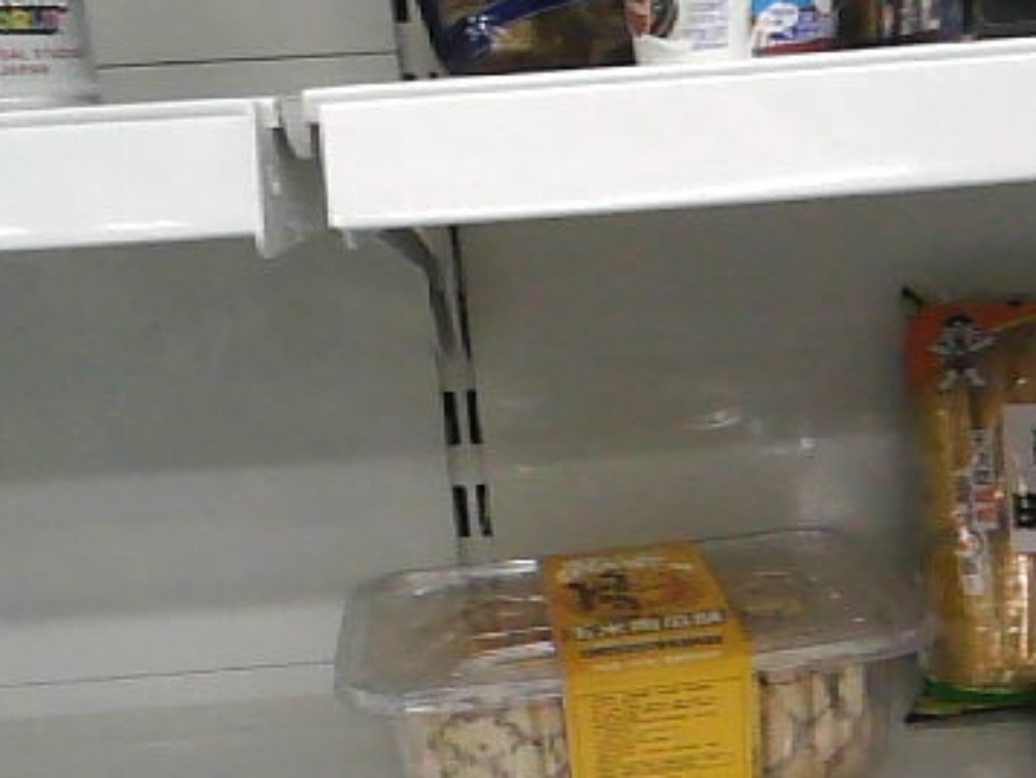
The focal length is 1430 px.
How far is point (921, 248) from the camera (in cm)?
70.4
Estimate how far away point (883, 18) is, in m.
0.447
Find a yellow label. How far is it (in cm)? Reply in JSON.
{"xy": [645, 631], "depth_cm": 56.1}
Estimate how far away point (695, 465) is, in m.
0.737
